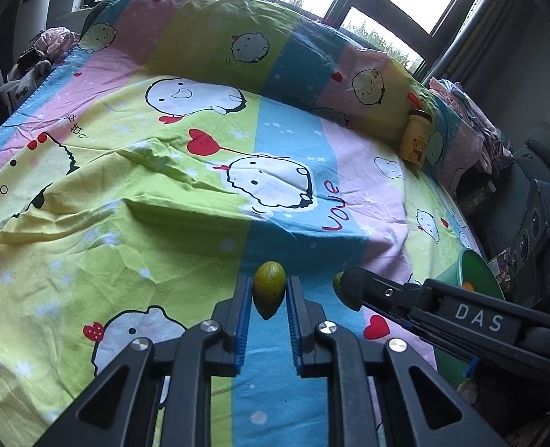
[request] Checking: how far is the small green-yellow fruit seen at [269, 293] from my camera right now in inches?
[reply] about 4.4 in
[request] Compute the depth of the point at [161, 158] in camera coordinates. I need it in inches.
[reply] about 7.6 in
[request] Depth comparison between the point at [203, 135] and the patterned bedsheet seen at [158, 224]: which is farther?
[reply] the point at [203, 135]
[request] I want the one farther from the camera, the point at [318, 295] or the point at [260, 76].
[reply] the point at [260, 76]
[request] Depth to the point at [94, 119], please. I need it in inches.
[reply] about 8.0 in
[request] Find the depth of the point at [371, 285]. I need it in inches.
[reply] about 4.7 in
